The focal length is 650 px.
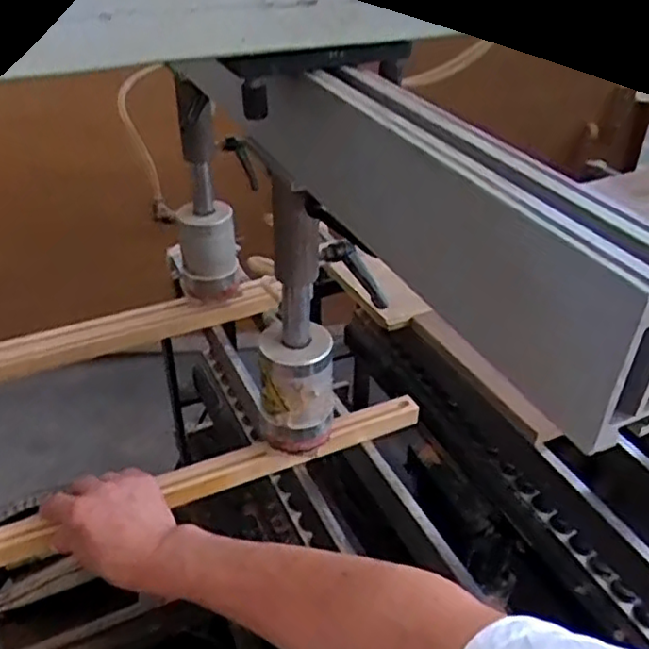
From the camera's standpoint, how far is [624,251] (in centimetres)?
22.3

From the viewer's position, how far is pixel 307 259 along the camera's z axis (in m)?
0.553

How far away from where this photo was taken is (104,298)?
7.207 feet

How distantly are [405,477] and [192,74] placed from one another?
58.9 centimetres

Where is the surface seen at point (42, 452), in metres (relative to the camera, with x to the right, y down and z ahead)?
(-0.968, 0.439, 2.252)

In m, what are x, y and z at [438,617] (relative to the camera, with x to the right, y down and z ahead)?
(0.066, 0.170, 0.380)

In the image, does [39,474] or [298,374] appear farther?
[39,474]

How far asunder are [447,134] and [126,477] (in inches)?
16.80

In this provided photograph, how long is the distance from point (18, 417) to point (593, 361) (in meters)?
2.268

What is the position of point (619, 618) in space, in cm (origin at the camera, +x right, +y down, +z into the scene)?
(31.2, 31.1, 69.4)

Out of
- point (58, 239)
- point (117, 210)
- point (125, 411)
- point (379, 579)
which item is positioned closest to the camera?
point (379, 579)

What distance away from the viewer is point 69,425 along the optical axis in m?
2.284

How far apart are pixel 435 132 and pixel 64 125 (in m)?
1.780

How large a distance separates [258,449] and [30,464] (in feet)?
6.144

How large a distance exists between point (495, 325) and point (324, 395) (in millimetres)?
348

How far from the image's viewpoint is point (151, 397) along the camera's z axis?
2.348 m

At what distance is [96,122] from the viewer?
5.868 feet

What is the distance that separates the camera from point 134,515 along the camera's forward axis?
536 mm

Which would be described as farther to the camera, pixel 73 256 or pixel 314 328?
pixel 73 256

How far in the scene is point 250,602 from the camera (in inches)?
17.86

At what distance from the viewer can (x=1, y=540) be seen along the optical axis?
1.951 ft

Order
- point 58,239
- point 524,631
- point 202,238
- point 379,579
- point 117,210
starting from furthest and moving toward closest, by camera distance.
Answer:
point 58,239
point 117,210
point 202,238
point 379,579
point 524,631

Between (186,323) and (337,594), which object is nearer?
(337,594)
